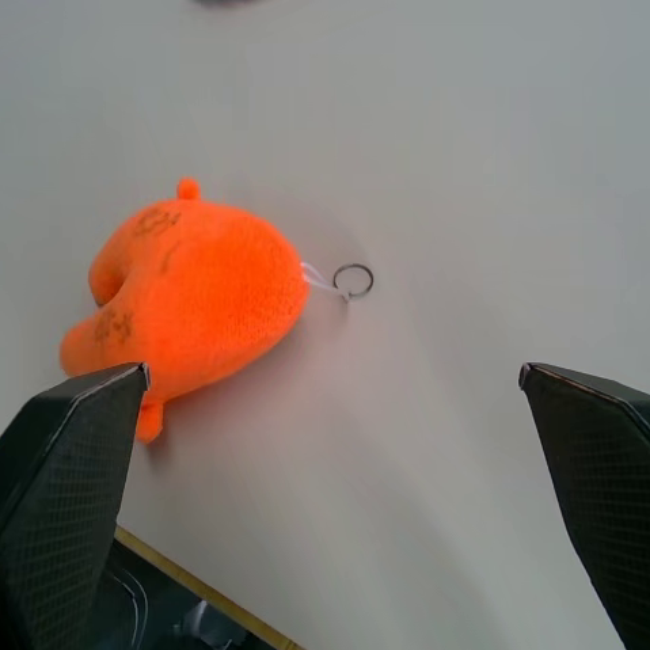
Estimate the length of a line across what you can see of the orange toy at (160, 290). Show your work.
Real size ≈ 6.9 cm
Edge pixels: (110, 239), (240, 370)
Size in pixels = √((240 - 110)² + (370 - 239)²) = 185 px
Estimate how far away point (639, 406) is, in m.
0.072
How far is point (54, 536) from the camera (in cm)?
6.4
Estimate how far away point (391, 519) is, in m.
0.179
